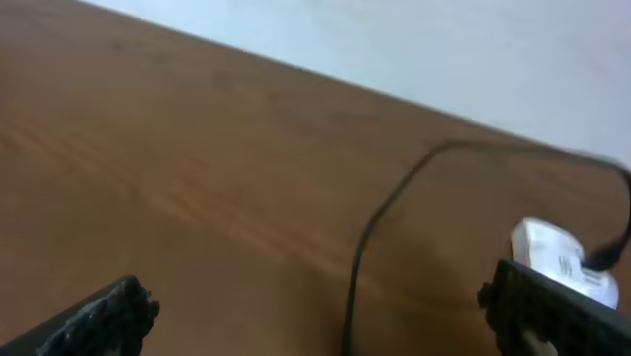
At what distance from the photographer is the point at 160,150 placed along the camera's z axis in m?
0.408

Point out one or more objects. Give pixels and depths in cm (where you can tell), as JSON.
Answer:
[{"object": "cable", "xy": [380, 214]}, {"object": "socket", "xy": [555, 254], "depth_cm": 30.6}]

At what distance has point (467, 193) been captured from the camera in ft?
1.412

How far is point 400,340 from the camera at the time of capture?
293mm

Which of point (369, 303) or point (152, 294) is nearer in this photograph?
point (152, 294)

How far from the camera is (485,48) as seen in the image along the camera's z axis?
0.474 m

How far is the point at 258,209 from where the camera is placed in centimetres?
36.7

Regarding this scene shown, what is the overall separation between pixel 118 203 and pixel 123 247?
55 mm

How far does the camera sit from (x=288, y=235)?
0.351 metres

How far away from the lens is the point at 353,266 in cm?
33.6

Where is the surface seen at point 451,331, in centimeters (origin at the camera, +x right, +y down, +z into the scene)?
(11.9, 13.4, 30.5)

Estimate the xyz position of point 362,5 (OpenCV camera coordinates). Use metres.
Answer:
(0.067, -0.248, 0.492)

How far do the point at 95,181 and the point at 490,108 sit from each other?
0.539 meters

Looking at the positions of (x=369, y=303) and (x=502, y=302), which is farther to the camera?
(x=369, y=303)

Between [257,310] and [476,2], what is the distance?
452 millimetres

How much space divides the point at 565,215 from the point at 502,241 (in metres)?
0.115

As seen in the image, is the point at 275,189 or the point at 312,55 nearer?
the point at 275,189

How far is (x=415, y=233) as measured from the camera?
375 millimetres
